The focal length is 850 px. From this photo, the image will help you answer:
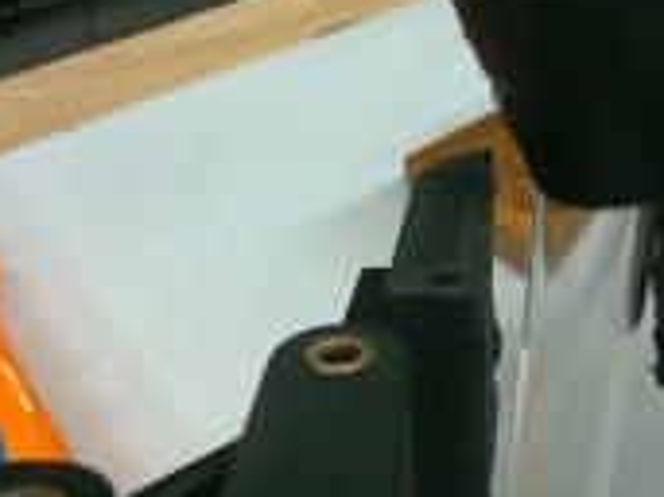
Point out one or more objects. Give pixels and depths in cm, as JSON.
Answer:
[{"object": "test tube", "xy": [572, 386], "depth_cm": 9.5}]

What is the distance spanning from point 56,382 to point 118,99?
193mm

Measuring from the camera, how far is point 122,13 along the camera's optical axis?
184.3 centimetres

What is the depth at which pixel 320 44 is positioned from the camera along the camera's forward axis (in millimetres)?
412

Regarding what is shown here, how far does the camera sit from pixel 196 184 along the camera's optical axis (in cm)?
33.7

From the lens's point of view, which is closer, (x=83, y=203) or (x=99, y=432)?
(x=99, y=432)

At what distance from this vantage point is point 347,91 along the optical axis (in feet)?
1.239

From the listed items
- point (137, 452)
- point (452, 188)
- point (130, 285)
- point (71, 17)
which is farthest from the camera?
point (71, 17)

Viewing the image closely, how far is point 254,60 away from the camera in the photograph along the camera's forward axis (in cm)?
44.5

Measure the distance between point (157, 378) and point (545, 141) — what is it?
214 millimetres

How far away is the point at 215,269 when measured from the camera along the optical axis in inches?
11.86

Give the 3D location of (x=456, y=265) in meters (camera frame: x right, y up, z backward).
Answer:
(0.012, -0.002, -0.080)

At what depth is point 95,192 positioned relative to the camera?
340 millimetres

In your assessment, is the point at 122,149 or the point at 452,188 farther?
the point at 122,149

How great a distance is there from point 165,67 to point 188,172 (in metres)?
0.123

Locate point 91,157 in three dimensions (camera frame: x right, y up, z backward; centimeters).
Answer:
(-9.3, 3.7, -35.8)

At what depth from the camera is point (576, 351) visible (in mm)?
92

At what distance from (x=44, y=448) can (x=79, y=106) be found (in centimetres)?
26.3
